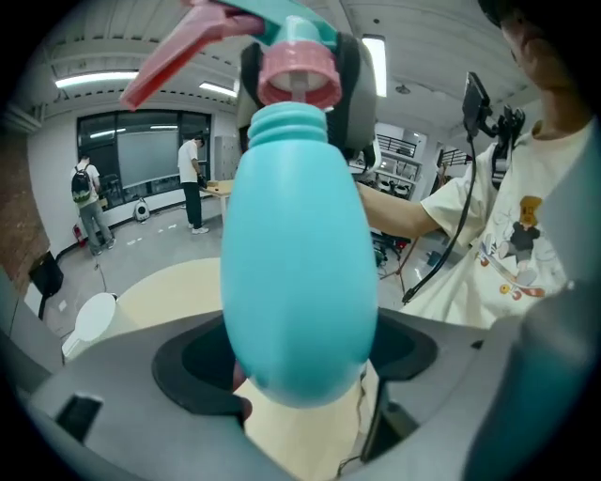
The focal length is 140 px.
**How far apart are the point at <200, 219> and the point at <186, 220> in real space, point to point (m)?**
0.69

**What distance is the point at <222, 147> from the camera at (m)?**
3.43

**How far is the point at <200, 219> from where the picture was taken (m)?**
2.41

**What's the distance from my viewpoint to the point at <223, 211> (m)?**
2.15

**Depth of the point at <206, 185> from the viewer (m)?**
2.18

